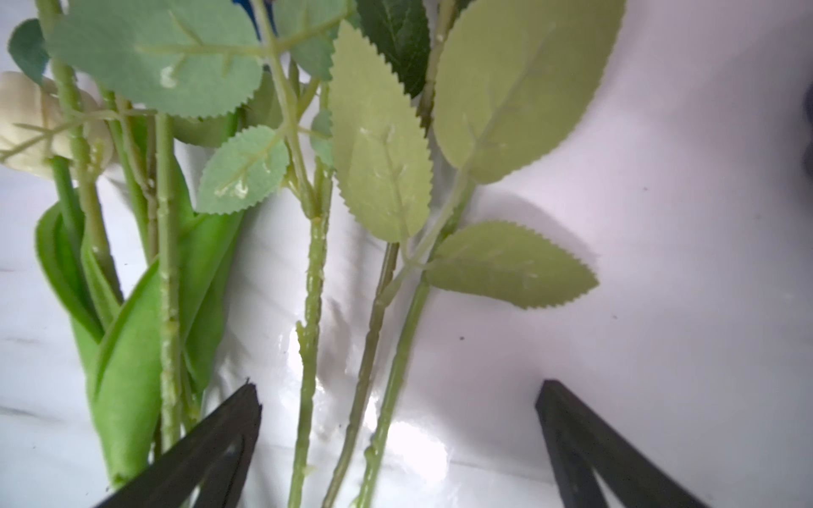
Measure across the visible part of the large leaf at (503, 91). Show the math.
Real span ≈ 3.8 cm
Opposite edges: (436, 91), (594, 91)
Span in pixels = 594 - 436 = 158 px
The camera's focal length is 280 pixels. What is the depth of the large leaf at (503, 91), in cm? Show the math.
Depth = focal length · real span / span in pixels = 280 · 3.8 / 158 = 6.7 cm
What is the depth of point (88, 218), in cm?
10.0
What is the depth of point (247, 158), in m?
0.084
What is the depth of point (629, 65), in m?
0.090
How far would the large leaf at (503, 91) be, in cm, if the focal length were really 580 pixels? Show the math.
Depth = focal length · real span / span in pixels = 580 · 3.8 / 158 = 13.9 cm
